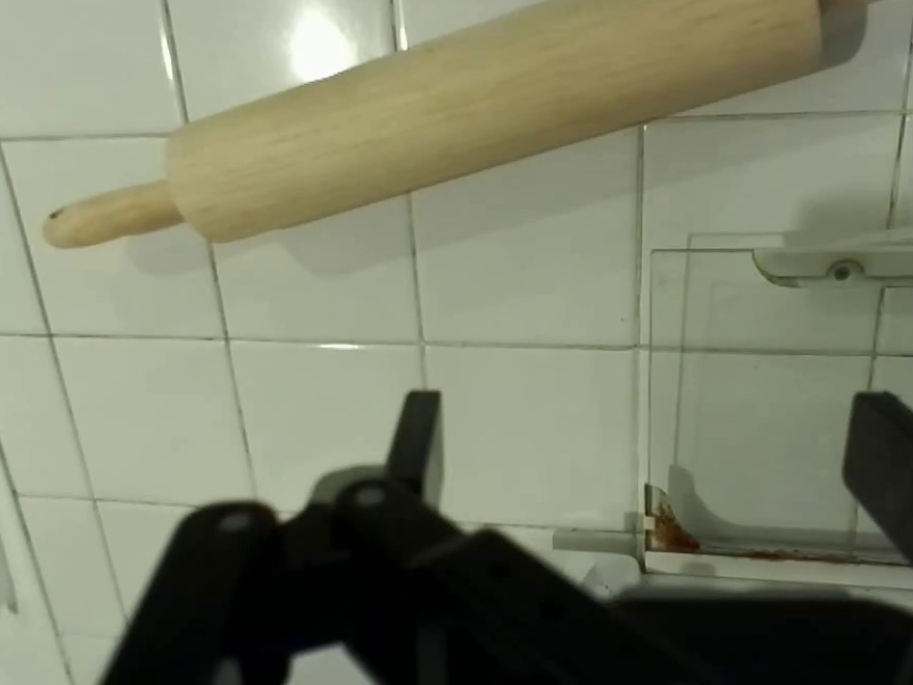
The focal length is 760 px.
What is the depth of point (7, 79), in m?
0.381
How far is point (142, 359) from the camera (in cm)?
43.0
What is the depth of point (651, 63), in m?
0.281
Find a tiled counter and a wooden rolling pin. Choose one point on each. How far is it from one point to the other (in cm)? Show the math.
Tiled counter: pixel (327, 437), depth ≈ 42.9 cm
Wooden rolling pin: pixel (504, 93), depth ≈ 29.3 cm
Offset across the image ≈ 18.4 cm
Depth offset = 42.9 − 29.3 = 13.6 cm
Distance = √(offset across the image² + depth offset²) = √(18.4² + 13.6²) = 22.9 cm
